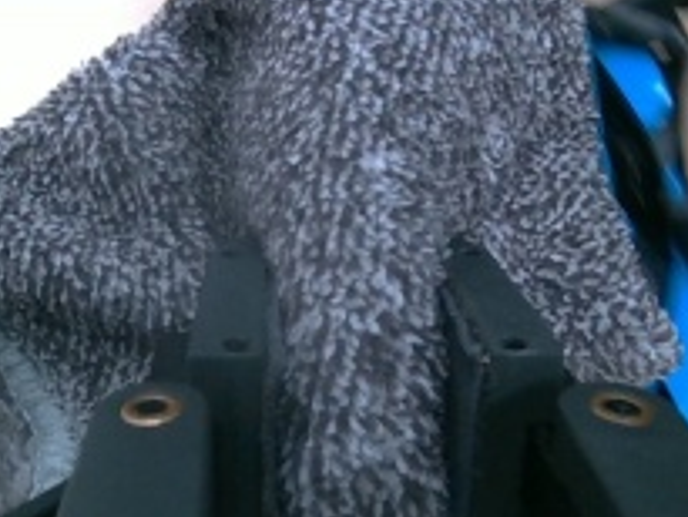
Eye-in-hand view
Give me the range from the camera to the cloth at (354,182).
Answer: Approximately 8.6 cm.
am i right that pixel (619,179) is further from camera than pixel (558,203)
(Y/N)
Answer: Y.
Looking at this photo, would you say pixel (354,263) is nearer to the camera than pixel (652,344)? (Y/N)
Answer: Y.
State how much farther from the camera pixel (82,31) is than pixel (414,488).
Answer: Approximately 15.6 cm.
If I'm looking through this camera, how far away is pixel (464,85)?
Answer: Approximately 9.9 cm.
Now find how far pixel (464,85) is from the cloth at (354,182).
Answer: Approximately 2.5 cm.
